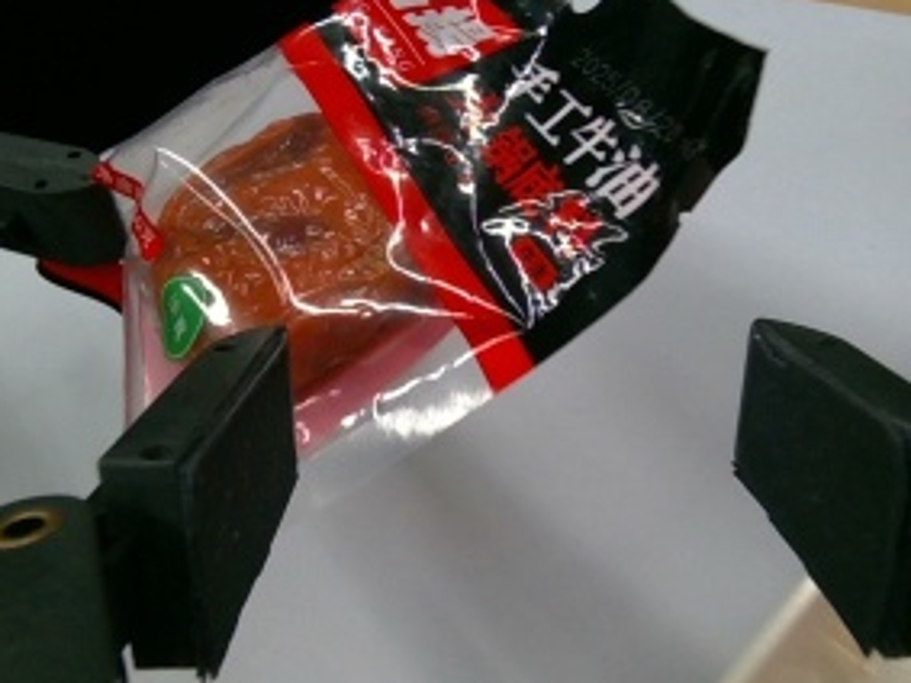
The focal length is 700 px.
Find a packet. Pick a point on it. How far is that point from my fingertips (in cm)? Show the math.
Where the fingertips would meet: pixel (514, 359), depth ≈ 11.2 cm
Packet: pixel (410, 194), depth ≈ 13.2 cm
Forward = object depth - fingertip depth = 13.2 - 11.2 = 2.0 cm
Right of the fingertips ≈ -1.8 cm
Down from the fingertips ≈ -3.0 cm
Straight-line distance = √(forward² + right² + down²) = √(2.0² + (-1.8)² + (-3.0)²) = 4.0 cm
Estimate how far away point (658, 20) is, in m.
0.125
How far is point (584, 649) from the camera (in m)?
0.193
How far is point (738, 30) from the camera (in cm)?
37.6
